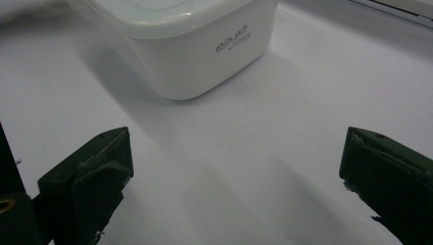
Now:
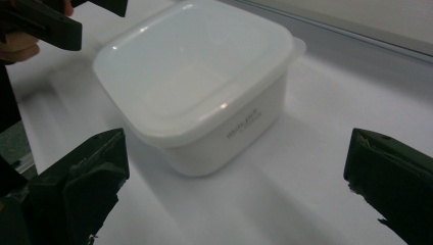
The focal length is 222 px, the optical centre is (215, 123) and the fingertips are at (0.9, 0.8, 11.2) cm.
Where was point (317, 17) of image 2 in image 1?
out of view
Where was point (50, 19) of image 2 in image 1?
out of view
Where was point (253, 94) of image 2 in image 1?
[246, 2]
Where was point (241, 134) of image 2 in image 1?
[229, 53]
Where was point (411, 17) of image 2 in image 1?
out of view
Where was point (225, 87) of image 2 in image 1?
out of view
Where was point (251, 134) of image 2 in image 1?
[237, 62]
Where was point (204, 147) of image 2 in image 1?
[190, 54]
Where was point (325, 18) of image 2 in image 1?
out of view
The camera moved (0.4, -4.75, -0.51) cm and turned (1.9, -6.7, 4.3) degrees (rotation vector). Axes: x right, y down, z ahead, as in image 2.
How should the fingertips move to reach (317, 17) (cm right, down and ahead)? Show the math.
In image 1: out of view, so can't triangulate
Depth ≈ 22.8 cm
Right of the camera = (x − centre x) × depth ÷ focal length = (317 − 215) × 22.8 ÷ 222 = 10.5 cm
Down from the camera = (y − centre y) × depth ÷ focal length = (17 − 123) × 22.8 ÷ 222 = -10.9 cm
Offset = (right, down, depth) − fingertips = (10.5, -10.9, 22.8) − (0.9, 0.8, 11.2) = (9.6, -11.7, 11.6) cm
Between the fingers? no
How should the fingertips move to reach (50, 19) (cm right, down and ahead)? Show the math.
In image 1: out of view, so can't triangulate
Depth ≈ 15.0 cm
Right of the camera ≈ -11.3 cm
Down from the camera ≈ -7.0 cm
Offset = (right, down, depth) − fingertips = (-11.3, -7.0, 15.0) − (0.9, 0.8, 11.2) = (-12.2, -7.8, 3.8) cm
Between the fingers? no
